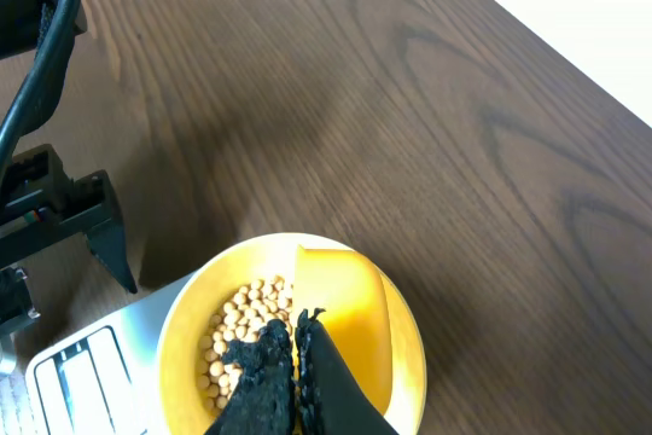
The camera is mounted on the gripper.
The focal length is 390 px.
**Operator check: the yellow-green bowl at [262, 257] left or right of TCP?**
left

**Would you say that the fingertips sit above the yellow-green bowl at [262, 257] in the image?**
no

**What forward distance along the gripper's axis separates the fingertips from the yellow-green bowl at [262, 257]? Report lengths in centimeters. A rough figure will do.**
11 centimeters

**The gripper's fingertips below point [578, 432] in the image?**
no

